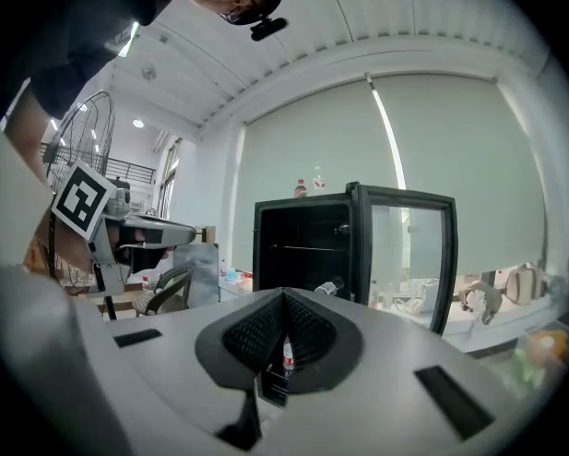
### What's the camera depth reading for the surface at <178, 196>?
Approximately 8.3 ft.

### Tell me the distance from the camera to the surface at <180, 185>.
I'd estimate 8.3 ft.

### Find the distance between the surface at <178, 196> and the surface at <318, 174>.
Approximately 9.6 ft.

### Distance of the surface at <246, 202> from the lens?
Maybe 5.5 ft.

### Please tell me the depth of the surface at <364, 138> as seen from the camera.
About 3.3 ft from the camera.

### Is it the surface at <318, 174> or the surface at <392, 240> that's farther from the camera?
The surface at <318, 174>, it's more distant.

